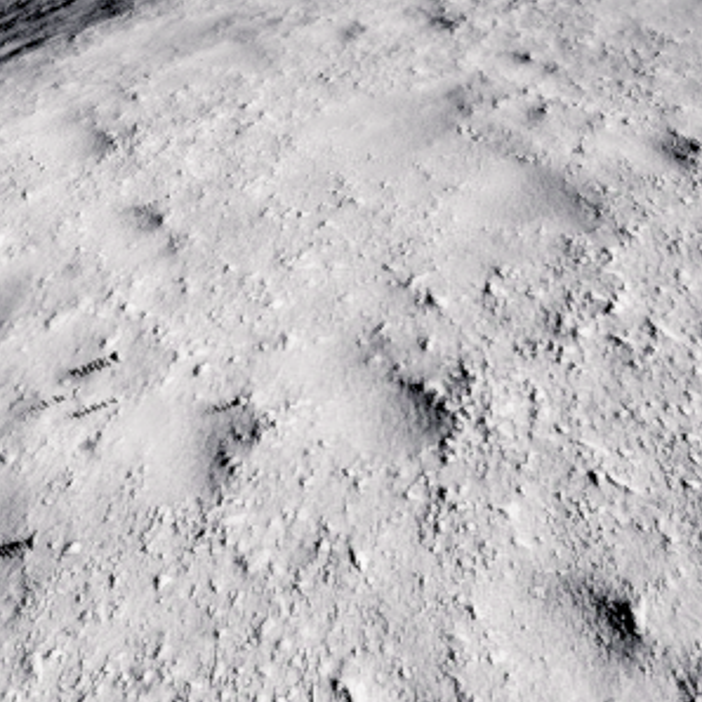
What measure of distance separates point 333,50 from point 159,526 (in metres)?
5.75

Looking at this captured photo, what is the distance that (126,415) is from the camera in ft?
14.4

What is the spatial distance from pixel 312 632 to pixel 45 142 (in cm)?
516

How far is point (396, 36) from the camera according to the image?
803 cm

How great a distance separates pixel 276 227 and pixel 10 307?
185 cm

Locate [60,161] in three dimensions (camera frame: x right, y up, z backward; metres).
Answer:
(-2.47, 1.65, -6.42)

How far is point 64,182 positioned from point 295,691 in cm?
457

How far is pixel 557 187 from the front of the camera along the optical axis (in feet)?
17.8

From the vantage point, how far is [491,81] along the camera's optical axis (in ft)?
22.7

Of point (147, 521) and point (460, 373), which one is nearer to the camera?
point (147, 521)

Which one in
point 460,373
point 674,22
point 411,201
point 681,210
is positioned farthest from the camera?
point 674,22

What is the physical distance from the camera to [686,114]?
6094 mm

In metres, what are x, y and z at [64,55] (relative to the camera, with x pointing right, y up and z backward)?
(-3.38, 3.54, -8.78)

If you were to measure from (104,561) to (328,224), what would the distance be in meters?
2.75

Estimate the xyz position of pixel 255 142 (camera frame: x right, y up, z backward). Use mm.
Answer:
(-829, 1855, -6505)

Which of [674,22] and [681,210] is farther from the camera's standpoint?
[674,22]

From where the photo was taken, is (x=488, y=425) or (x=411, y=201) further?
(x=411, y=201)

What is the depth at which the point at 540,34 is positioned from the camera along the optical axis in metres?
7.80

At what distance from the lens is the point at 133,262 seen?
539 cm

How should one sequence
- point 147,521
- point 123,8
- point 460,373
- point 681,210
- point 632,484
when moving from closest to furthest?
point 632,484 < point 147,521 < point 460,373 < point 681,210 < point 123,8

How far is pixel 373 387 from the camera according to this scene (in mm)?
4270

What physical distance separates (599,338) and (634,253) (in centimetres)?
85

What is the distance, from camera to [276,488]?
12.8ft
